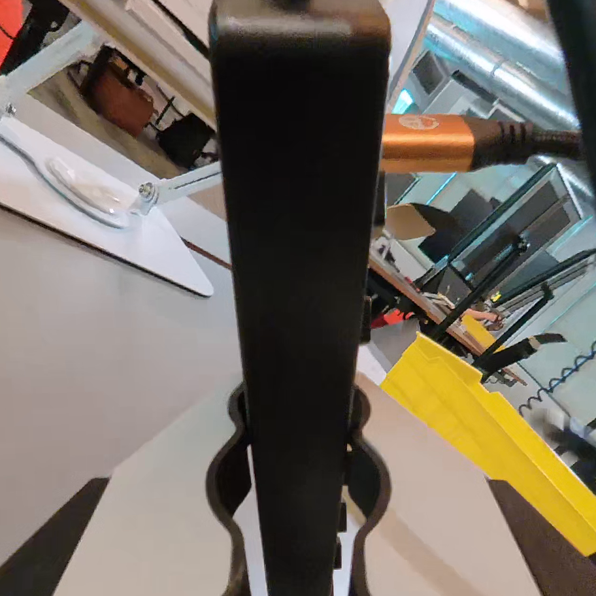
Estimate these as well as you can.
Relative to the camera, point (285, 320) sits at a depth of 85 millimetres.
Between point (57, 55) and point (197, 486), the lens is nearest to point (197, 486).
In camera coordinates, point (223, 57) has a depth of 66 millimetres.
Straight-line distance, point (477, 291) to point (197, 486): 1420 millimetres.
